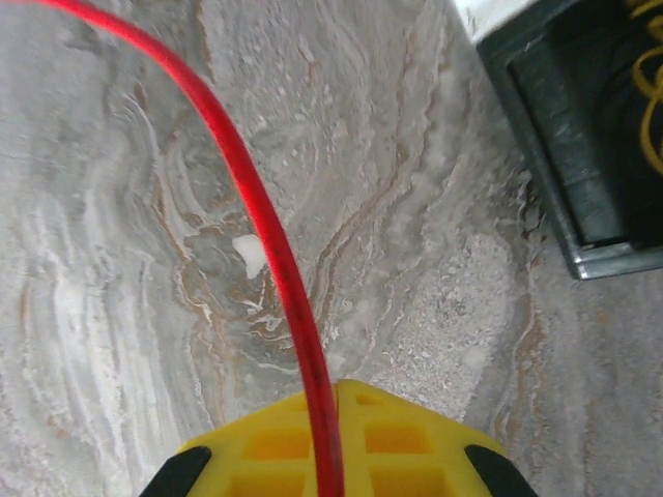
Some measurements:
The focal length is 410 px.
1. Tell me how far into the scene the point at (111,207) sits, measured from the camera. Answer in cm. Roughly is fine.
About 20 cm.
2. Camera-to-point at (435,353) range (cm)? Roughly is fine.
About 21 cm.
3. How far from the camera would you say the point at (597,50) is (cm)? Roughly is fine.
About 21 cm.
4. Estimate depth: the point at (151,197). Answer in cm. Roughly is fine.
About 20 cm.
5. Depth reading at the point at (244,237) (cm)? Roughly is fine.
About 20 cm.
